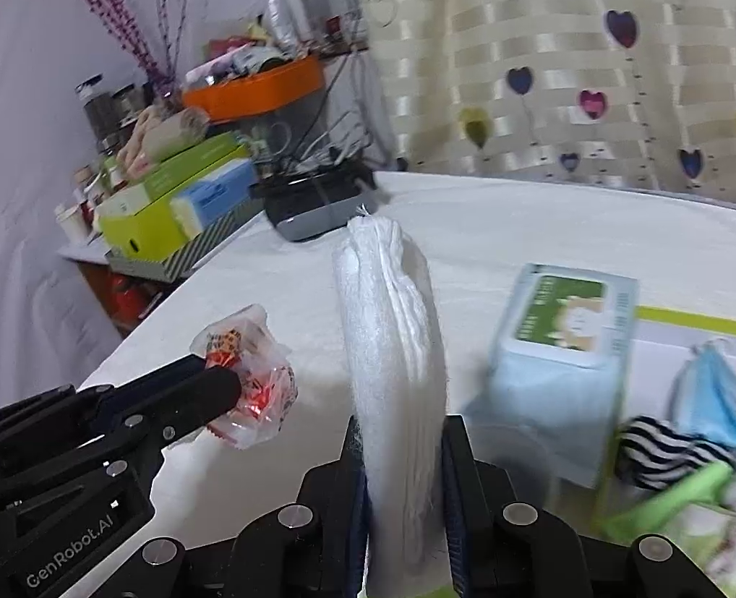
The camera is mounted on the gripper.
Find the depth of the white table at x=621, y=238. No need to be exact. Roughly 408 mm
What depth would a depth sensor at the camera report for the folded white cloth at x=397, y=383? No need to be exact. Roughly 100 mm
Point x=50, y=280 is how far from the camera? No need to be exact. Roughly 998 mm
